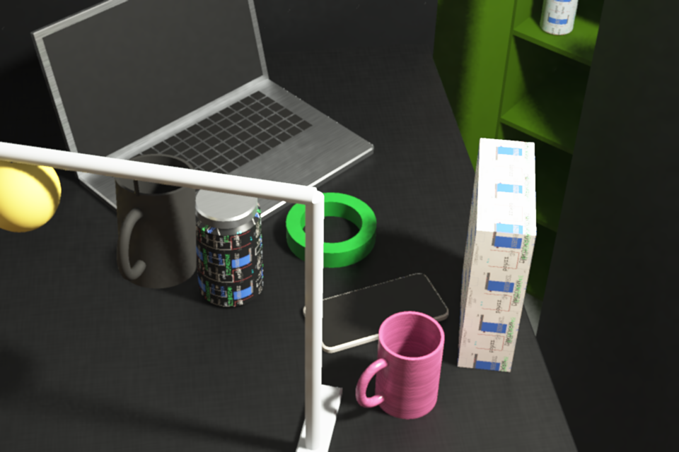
> Give me the depth of the mug at x=155, y=228.
Roughly 0.97 m.
> Compute the norm of the vector from the box at x=497, y=254 to the laptop at x=184, y=95.
Roughly 0.58 m.
> Is the laptop at x=184, y=95 farther from the camera than the box at x=497, y=254, or is it the other way around?
The laptop.
> Distance from pixel x=167, y=54 to the mug at x=155, y=228?
Roughly 0.56 m.
